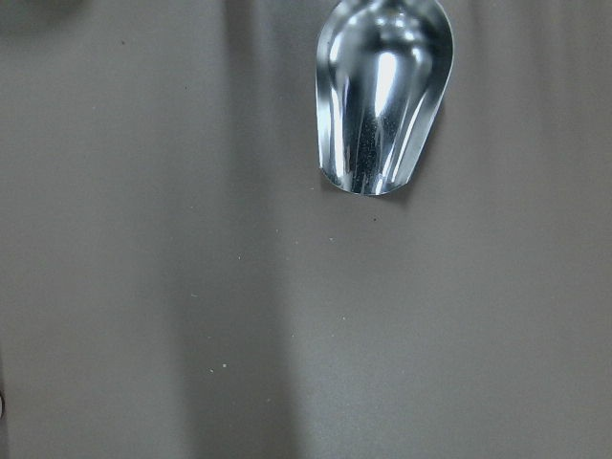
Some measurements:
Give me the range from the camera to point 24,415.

Maybe 14.3 in.

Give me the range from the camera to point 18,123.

Maybe 14.5 in.

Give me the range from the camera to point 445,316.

Maybe 13.7 in.

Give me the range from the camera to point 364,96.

Maybe 12.9 in.

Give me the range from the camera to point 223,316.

Maybe 14.0 in.

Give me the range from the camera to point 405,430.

Maybe 13.7 in.

